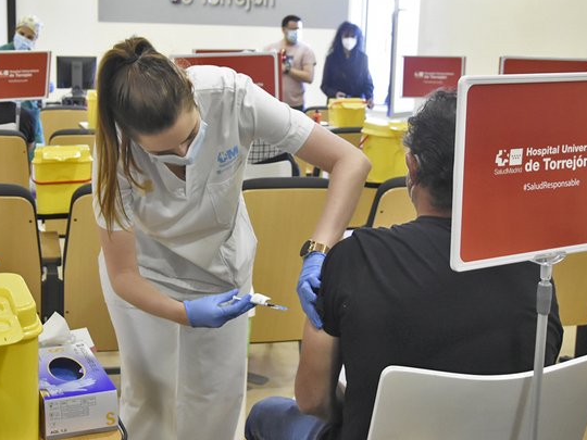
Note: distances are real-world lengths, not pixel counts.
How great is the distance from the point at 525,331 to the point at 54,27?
31.4ft

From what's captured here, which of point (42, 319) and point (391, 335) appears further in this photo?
point (42, 319)

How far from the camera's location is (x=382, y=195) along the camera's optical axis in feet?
8.97

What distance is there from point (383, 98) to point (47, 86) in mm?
6133

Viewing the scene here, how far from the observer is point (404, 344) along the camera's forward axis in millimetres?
1352

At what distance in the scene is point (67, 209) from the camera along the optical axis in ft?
10.6

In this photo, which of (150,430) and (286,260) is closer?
(150,430)

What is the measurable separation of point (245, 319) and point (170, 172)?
452 millimetres

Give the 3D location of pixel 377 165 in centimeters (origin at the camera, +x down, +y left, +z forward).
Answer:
(-26, -40, 408)

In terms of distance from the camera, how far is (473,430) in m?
1.32

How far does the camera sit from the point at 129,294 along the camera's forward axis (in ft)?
5.94

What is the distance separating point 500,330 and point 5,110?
469cm

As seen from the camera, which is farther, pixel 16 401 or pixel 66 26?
pixel 66 26

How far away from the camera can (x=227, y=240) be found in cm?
201

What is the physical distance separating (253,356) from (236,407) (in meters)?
1.36

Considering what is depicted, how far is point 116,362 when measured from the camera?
334 centimetres

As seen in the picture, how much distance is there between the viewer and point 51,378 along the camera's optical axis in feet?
4.97

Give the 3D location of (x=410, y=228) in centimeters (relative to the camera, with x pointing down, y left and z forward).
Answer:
(1, -19, 142)

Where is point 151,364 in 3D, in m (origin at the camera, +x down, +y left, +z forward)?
(0.33, 0.33, 1.97)

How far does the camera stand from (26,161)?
164 inches

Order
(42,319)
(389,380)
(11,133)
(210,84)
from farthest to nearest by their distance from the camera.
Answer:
(11,133) → (42,319) → (210,84) → (389,380)

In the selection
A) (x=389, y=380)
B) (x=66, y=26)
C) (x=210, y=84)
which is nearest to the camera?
(x=389, y=380)

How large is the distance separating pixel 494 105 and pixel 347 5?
9.70m
